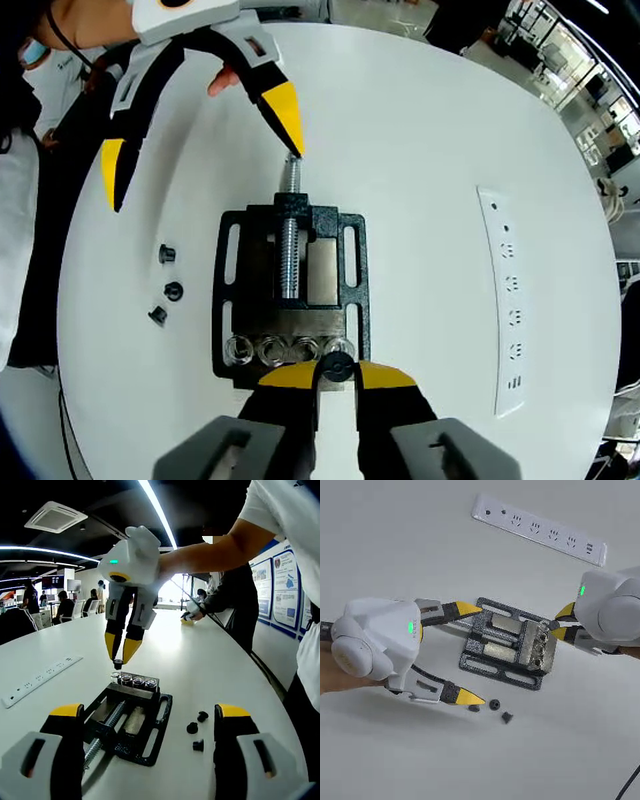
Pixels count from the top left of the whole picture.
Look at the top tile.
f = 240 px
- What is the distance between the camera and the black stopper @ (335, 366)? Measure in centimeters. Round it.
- 12cm
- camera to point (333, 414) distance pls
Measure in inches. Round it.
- 7in
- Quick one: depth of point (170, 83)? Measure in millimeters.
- 298mm
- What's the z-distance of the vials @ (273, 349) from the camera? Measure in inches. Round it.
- 6in
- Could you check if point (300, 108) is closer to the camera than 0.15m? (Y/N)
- N
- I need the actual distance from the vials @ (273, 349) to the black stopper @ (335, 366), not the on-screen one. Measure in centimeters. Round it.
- 5cm
